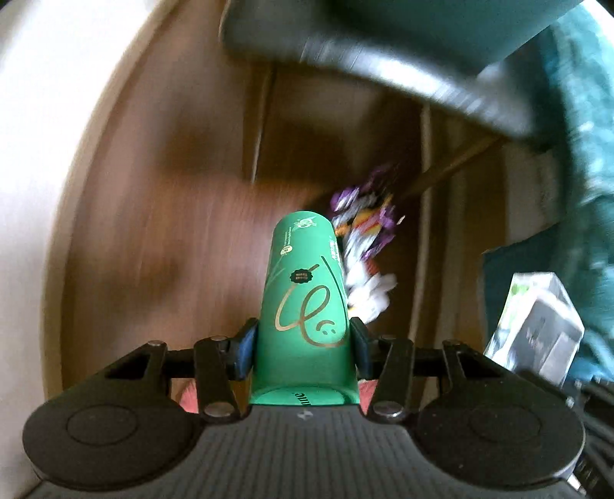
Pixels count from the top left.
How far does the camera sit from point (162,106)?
57 cm.
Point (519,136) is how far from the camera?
24 cm.
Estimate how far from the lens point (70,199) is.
50 cm.
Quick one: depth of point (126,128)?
55 cm.
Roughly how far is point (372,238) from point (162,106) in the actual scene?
59 cm.
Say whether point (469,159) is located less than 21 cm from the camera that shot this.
No.
